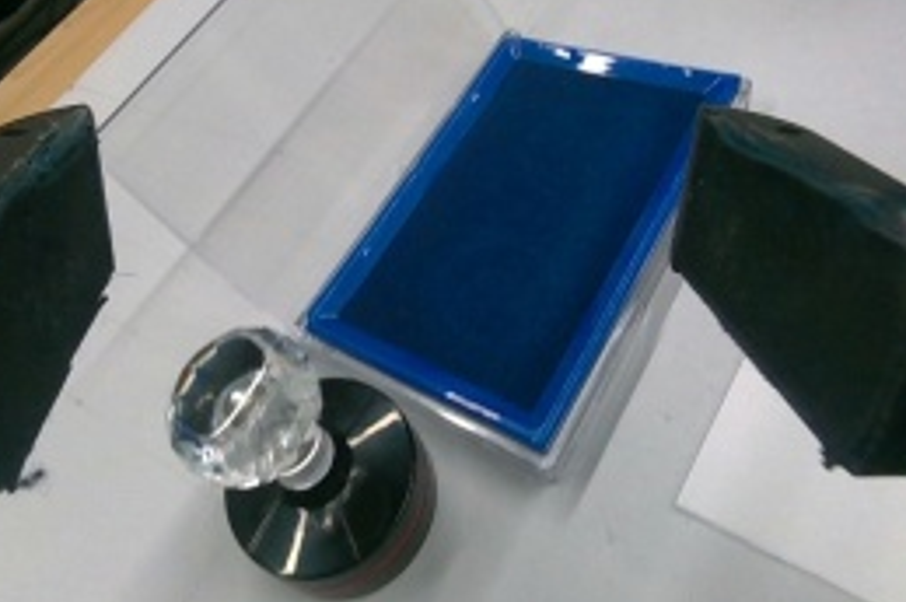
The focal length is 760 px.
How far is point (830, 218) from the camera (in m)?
0.079
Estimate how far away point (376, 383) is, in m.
0.231
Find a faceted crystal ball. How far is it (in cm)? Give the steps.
Position in the image: (246, 397)
Opposite edges: (220, 339), (268, 482)
Apparent size = √((268 − 220)² + (482 − 339)²) = 151 px
Real size ≈ 3.1 cm
Depth = focal length × real size / apparent size = 760 × 3.1 / 151 = 15.6 cm
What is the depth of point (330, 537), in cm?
18.2
